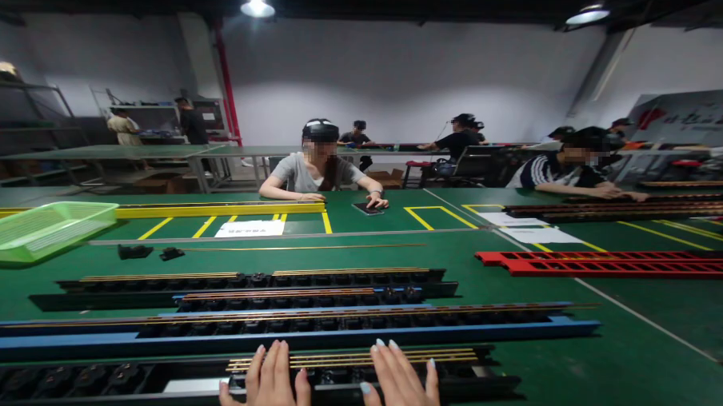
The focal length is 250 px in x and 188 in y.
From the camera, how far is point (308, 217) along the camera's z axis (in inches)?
39.85

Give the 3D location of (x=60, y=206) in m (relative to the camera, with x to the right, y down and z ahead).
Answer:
(-1.255, 0.012, 0.893)

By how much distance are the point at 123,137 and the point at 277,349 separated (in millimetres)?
8547

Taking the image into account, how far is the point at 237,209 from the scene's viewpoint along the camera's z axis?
95.6 cm

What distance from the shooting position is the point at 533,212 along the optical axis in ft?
3.889

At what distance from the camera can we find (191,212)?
0.943m

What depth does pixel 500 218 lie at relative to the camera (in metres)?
1.127

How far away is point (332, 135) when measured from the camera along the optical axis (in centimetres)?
126.9

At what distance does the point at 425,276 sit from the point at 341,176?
1.092 meters

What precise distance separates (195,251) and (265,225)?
26.6 cm

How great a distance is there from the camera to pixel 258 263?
2.143ft

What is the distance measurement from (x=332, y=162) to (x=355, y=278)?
102.9cm

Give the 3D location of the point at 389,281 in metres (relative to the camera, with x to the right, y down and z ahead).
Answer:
(0.060, 0.231, 0.543)

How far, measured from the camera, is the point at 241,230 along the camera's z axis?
85.8cm

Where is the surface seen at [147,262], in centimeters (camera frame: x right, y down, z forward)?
(-62.5, 22.8, 64.0)

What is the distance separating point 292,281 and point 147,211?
814 mm

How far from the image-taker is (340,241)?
2.685 feet
